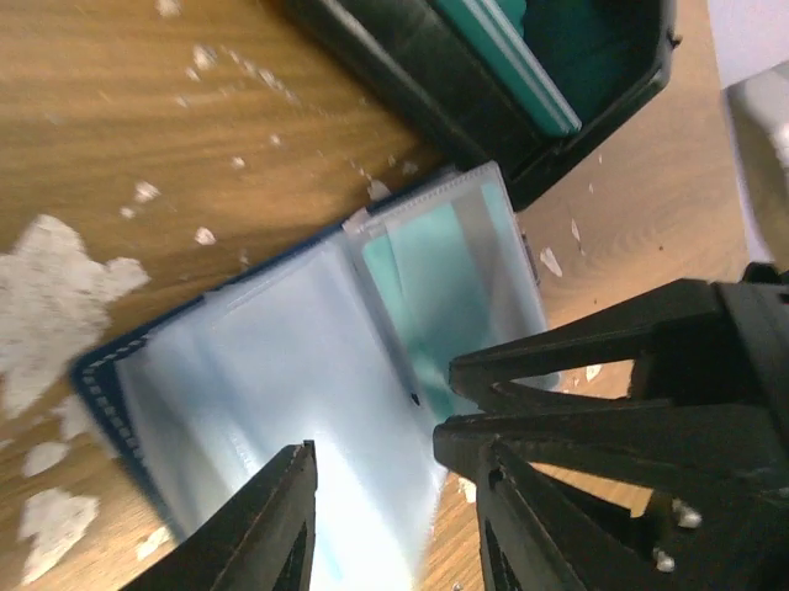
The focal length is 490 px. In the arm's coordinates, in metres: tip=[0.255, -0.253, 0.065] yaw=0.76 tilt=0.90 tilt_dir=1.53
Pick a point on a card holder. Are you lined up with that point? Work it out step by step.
Card holder: pixel (286, 356)
Spot straight below the gripper: (278, 445)
Offset right in the image ≈ 0.001 m
Offset up in the image ≈ 0.024 m
Image right, in the arm's axes = (cos(yaw), sin(yaw)) = (cos(0.76), sin(0.76)) = (0.725, 0.689)
Image up, in the arm's axes = (-sin(yaw), cos(yaw)) = (-0.689, 0.725)
Move = offset right × image right + offset up × image up = 0.001 × (0.725, 0.689) + 0.024 × (-0.689, 0.725) = (-0.016, 0.018) m
New position = tip + move = (0.255, -0.253) + (-0.016, 0.018) = (0.239, -0.235) m
Length of the move = √((-0.016)² + 0.018²) = 0.024 m
Lined up (within 0.02 m)? 0.024 ≥ 0.02, so no
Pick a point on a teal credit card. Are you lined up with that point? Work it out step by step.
Teal credit card: pixel (488, 24)
Spot straight below the gripper: (278, 445)
Offset right in the image ≈ 0.036 m
Offset up in the image ≈ 0.115 m
Image right, in the arm's axes = (cos(yaw), sin(yaw)) = (cos(0.76), sin(0.76)) = (0.725, 0.689)
Image up, in the arm's axes = (-sin(yaw), cos(yaw)) = (-0.689, 0.725)
Move = offset right × image right + offset up × image up = 0.036 × (0.725, 0.689) + 0.115 × (-0.689, 0.725) = (-0.053, 0.108) m
New position = tip + move = (0.255, -0.253) + (-0.053, 0.108) = (0.202, -0.145) m
Length of the move = √((-0.053)² + 0.108²) = 0.120 m
Lined up (within 0.02 m)? 0.120 ≥ 0.02, so no
